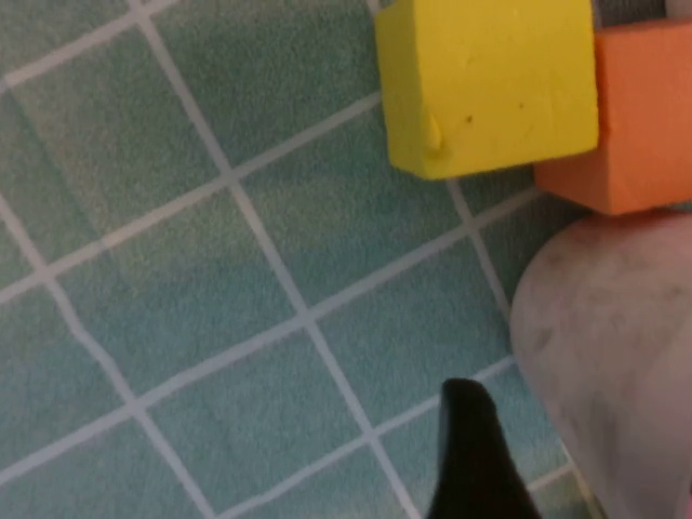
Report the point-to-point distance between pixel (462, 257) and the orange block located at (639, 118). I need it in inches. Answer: About 2.2 in
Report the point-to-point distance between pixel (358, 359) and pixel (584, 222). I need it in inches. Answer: About 2.7 in
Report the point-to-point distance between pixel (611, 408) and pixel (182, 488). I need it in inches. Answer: About 4.3 in
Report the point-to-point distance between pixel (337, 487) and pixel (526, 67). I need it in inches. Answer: About 4.7 in
